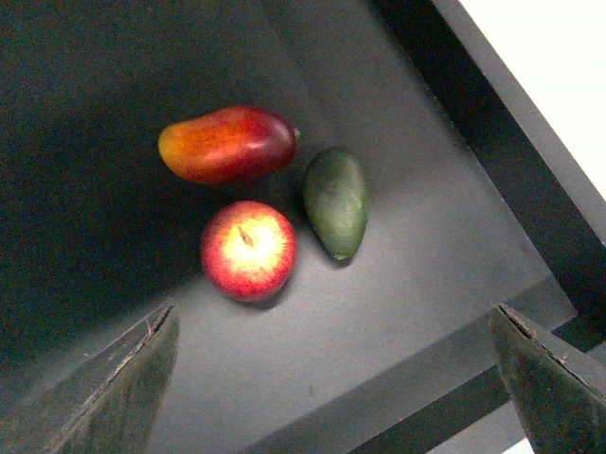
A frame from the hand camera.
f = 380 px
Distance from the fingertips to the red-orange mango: 25 cm.
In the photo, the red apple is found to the left of the gripper.
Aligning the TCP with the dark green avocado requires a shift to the right.
